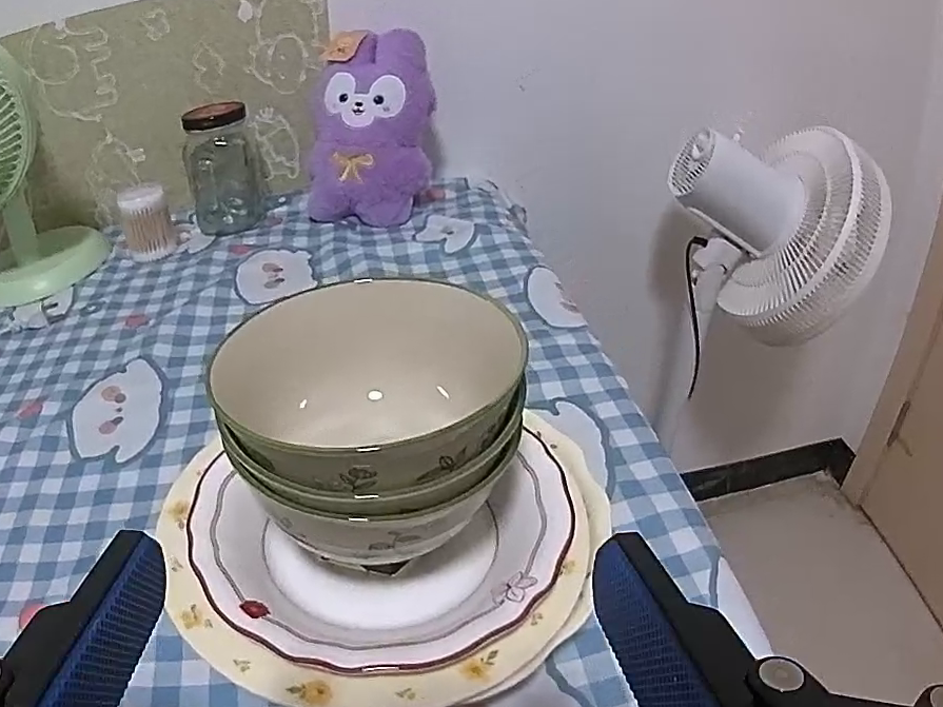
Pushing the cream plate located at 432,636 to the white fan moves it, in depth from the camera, farther
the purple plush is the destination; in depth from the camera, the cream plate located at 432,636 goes farther
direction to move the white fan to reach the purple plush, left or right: left
